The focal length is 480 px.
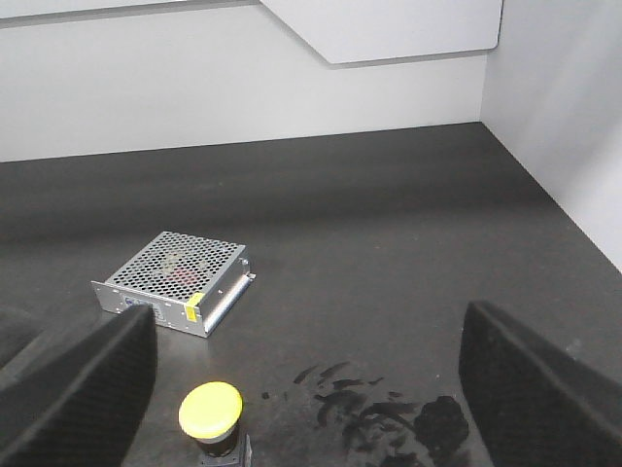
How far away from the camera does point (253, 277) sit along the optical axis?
0.53 m

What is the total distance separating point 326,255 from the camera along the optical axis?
1.813ft

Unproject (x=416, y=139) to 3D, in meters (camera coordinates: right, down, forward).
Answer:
(0.176, -0.130, 0.804)

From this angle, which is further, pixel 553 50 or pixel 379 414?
pixel 553 50

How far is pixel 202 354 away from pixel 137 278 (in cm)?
10.7

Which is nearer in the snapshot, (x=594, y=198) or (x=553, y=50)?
(x=594, y=198)

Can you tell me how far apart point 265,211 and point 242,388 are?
0.943ft

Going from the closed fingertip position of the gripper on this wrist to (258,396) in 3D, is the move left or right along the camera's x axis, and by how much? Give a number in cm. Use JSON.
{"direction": "left", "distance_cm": 4.3}

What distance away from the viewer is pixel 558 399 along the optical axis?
0.264 feet

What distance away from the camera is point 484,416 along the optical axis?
0.357 feet

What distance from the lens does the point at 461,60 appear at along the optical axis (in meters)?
0.79

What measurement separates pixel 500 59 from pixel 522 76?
0.09m

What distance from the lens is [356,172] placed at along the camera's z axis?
72.5 centimetres

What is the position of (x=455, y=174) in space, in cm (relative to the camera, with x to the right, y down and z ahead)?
(20.7, -6.2, 68.9)

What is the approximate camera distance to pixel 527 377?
9.1cm

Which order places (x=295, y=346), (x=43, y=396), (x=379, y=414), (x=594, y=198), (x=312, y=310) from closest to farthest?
(x=43, y=396) < (x=379, y=414) < (x=295, y=346) < (x=312, y=310) < (x=594, y=198)

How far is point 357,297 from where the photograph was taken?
19.17 inches

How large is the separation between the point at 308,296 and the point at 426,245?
0.499ft

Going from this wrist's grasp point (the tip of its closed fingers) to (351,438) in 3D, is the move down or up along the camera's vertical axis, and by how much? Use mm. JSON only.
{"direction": "down", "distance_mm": 132}

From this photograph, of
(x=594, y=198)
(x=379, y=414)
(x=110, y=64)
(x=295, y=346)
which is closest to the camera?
(x=379, y=414)

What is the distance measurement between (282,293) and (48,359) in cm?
22.6

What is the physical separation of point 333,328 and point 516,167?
39.7 centimetres

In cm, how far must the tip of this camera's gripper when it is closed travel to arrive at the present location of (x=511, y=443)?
4.9

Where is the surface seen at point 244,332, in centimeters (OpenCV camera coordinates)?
(-6.2, 10.9, 45.9)

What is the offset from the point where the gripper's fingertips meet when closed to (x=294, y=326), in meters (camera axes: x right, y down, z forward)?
(-0.015, 0.073, 0.338)

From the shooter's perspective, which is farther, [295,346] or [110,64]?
[110,64]

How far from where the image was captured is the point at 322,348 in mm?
432
